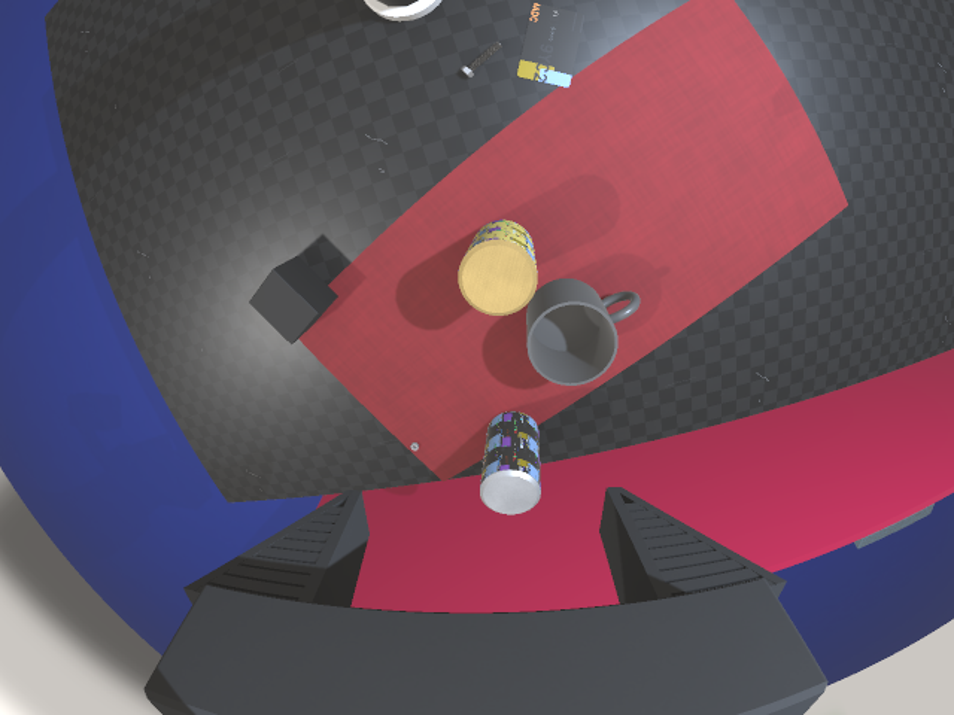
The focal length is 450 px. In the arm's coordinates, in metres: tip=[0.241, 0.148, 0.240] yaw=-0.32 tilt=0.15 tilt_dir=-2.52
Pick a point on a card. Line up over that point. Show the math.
Card: pixel (550, 45)
Where the gripper would land: (508, 280)
Offset right in the picture ≈ 0.041 m
Offset up in the picture ≈ 0.221 m
Picture right, in the arm's axes = (cos(yaw), sin(yaw)) = (cos(-0.32), sin(-0.32)) = (0.949, -0.315)
Picture up, in the arm's axes = (-sin(yaw), cos(yaw)) = (0.315, 0.949)
Move = offset right × picture right + offset up × picture up = 0.041 × (0.949, -0.315) + 0.221 × (0.315, 0.949) = (0.109, 0.197) m
Target = tip + move = (0.241, 0.148) + (0.109, 0.197) = (0.350, 0.345) m
Distance to move = √(0.109² + 0.197²) = 0.225 m
Lined up already (within 0.02 m)? 0.225 ≥ 0.02, so no
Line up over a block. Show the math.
Block: pixel (292, 298)
Where the gripper would land: (508, 280)
Offset right in the picture ≈ -0.232 m
Offset up in the picture ≈ -0.035 m
Picture right, in the arm's axes = (cos(yaw), sin(yaw)) = (cos(-0.32), sin(-0.32)) = (0.949, -0.315)
Picture up, in the arm's axes = (-sin(yaw), cos(yaw)) = (0.315, 0.949)
Move = offset right × picture right + offset up × picture up = -0.232 × (0.949, -0.315) + (-0.035) × (0.315, 0.949) = (-0.231, 0.040) m
Target = tip + move = (0.241, 0.148) + (-0.231, 0.040) = (0.010, 0.188) m
Distance to move = √((-0.231)² + 0.040²) = 0.234 m
Lined up already (within 0.02 m)? 0.234 ≥ 0.02, so no
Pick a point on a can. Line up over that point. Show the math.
Can: pixel (500, 268)
Where the gripper would land: (508, 280)
Offset right in the picture ≈ -0.007 m
Offset up in the picture ≈ 0.009 m
Picture right, in the arm's axes = (cos(yaw), sin(yaw)) = (cos(-0.32), sin(-0.32)) = (0.949, -0.315)
Picture up, in the arm's axes = (-sin(yaw), cos(yaw)) = (0.315, 0.949)
Move = offset right × picture right + offset up × picture up = -0.007 × (0.949, -0.315) + 0.009 × (0.315, 0.949) = (-0.004, 0.011) m
Target = tip + move = (0.241, 0.148) + (-0.004, 0.011) = (0.237, 0.159) m
Distance to move = √((-0.004)² + 0.011²) = 0.012 m
Lined up already (within 0.02 m)? 0.012 < 0.02, so yes
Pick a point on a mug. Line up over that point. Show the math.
Mug: pixel (574, 331)
Where the gripper would land: (508, 280)
Offset right in the picture ≈ 0.073 m
Offset up in the picture ≈ -0.092 m
Picture right, in the arm's axes = (cos(yaw), sin(yaw)) = (cos(-0.32), sin(-0.32)) = (0.949, -0.315)
Picture up, in the arm's axes = (-sin(yaw), cos(yaw)) = (0.315, 0.949)
Move = offset right × picture right + offset up × picture up = 0.073 × (0.949, -0.315) + (-0.092) × (0.315, 0.949) = (0.040, -0.110) m
Target = tip + move = (0.241, 0.148) + (0.040, -0.110) = (0.281, 0.038) m
Distance to move = √(0.040² + (-0.110)²) = 0.117 m
Lined up already (within 0.02 m)? 0.117 ≥ 0.02, so no
